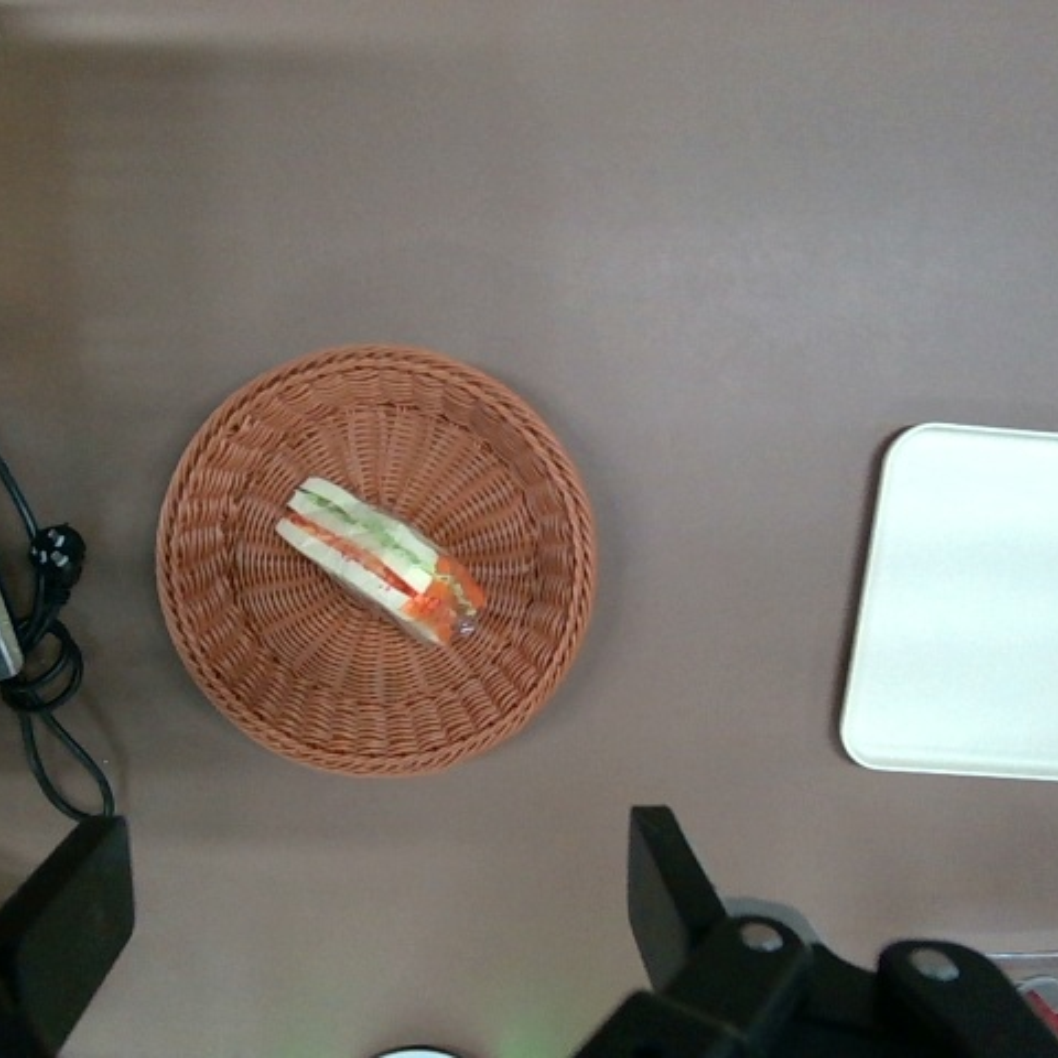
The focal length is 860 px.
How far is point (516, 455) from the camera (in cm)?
58.8
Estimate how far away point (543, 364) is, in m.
0.605
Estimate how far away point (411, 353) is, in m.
0.556
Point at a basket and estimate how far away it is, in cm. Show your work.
Pixel: (311, 671)
Endpoints: (157, 560), (596, 560)
Size in the image = 596 - 157 = 439 px
Real size ≈ 29.4 cm
Depth = focal length * real size / size in the image = 860 * 29.4 / 439 = 57.6 cm
